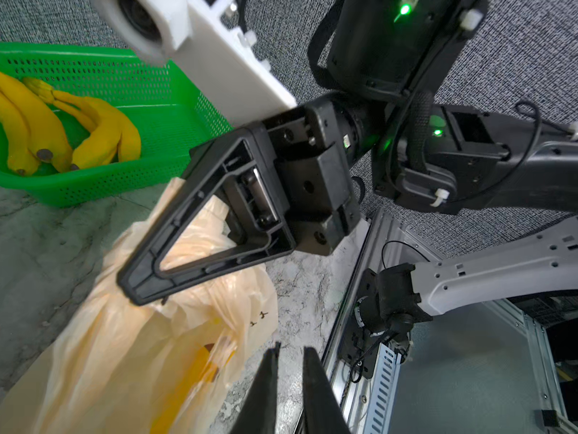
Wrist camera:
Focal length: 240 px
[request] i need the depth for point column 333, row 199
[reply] 11.7 centimeters.
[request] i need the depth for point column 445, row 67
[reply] 14.4 centimeters.
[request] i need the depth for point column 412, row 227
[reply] 67.0 centimeters.
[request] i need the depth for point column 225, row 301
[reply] 12.5 centimeters.
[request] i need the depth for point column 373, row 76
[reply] 14.5 centimeters.
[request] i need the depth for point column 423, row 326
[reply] 52.2 centimeters.
